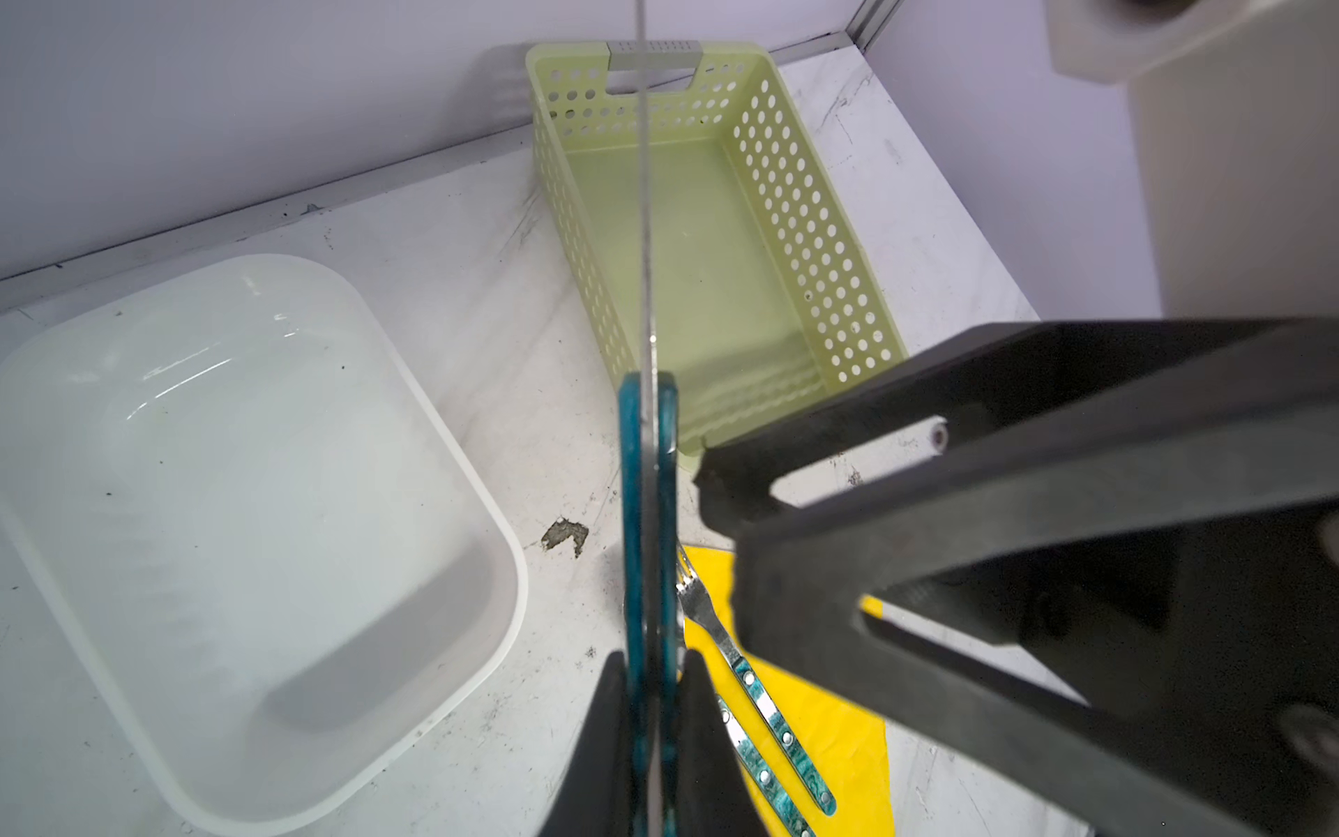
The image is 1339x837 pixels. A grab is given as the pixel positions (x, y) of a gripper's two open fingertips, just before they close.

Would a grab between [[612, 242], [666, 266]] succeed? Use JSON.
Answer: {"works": true}

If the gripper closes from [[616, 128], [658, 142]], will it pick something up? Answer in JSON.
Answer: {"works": true}

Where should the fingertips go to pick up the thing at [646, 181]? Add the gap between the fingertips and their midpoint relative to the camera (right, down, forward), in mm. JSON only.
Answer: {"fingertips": [[616, 109], [683, 214]], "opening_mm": 86, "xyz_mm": [-5, -164, 330]}

